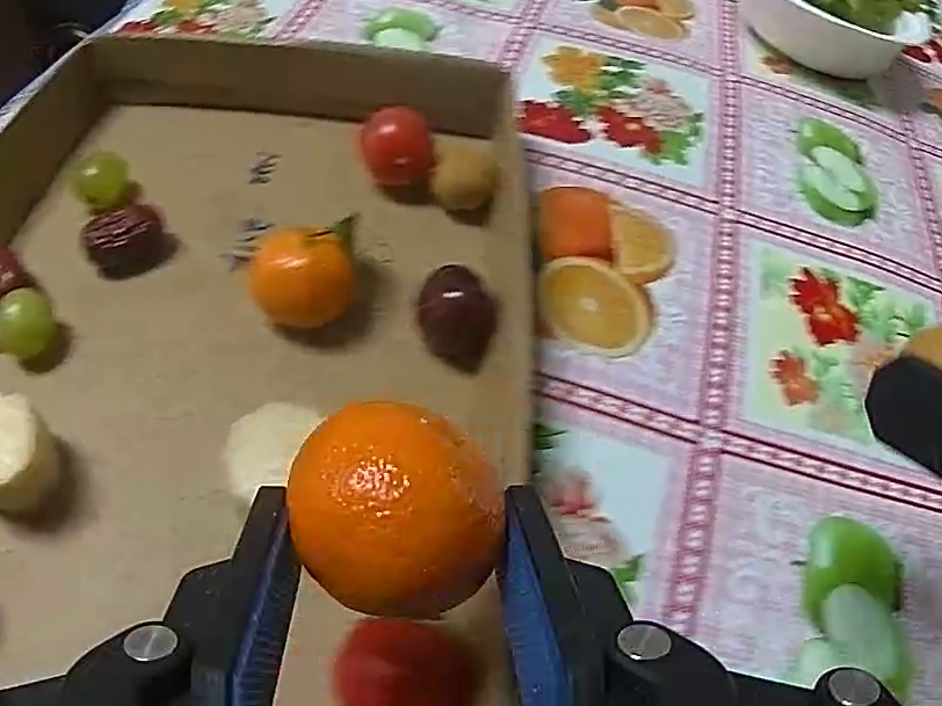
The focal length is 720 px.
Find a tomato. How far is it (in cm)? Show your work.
Pixel: (395, 139)
Opposite edges: (387, 108), (407, 186)
Span in pixels = sqrt((407 - 387)^2 + (186 - 108)^2) = 81 px
True span: about 3.2 cm
Depth = focal length * true span / span in pixels = 720 * 3.2 / 81 = 28.4 cm
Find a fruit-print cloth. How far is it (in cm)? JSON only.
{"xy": [755, 228], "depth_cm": 28.8}
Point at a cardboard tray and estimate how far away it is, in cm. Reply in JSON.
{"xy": [233, 139], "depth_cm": 30.9}
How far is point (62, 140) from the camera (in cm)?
29.6
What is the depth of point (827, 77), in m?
0.372
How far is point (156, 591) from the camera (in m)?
0.179
